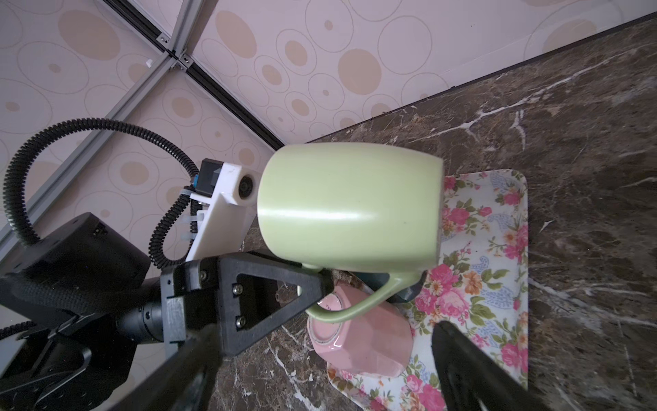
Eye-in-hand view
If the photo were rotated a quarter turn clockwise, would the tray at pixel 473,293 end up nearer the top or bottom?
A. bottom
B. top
A
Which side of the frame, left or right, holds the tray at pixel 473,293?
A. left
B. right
B
